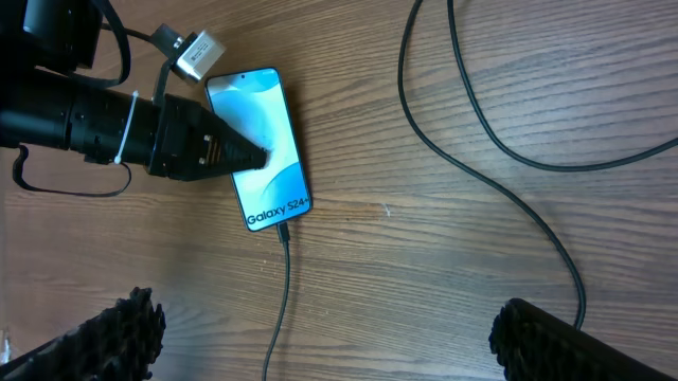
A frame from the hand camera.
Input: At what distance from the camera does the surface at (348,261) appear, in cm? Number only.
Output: 37.1
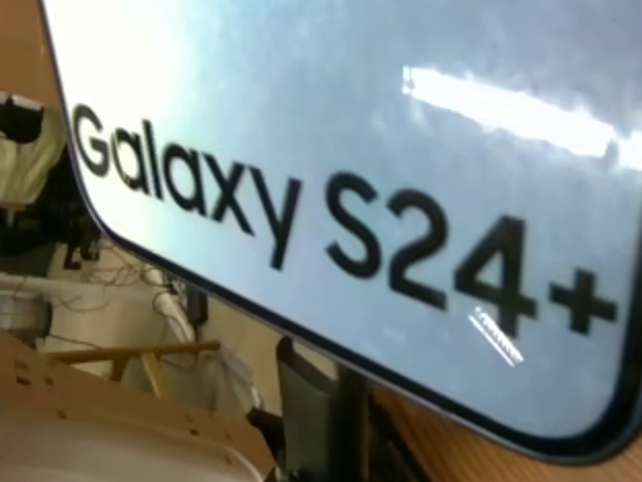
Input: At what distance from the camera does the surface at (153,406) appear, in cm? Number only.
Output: 37.0
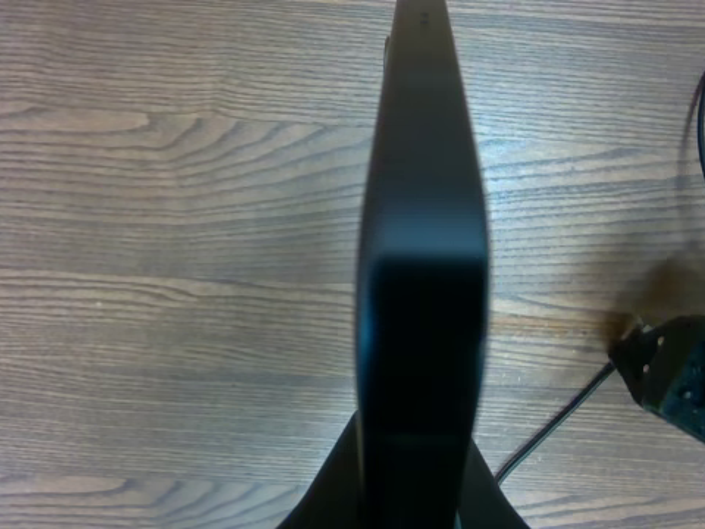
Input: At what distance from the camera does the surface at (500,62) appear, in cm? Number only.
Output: 35.6
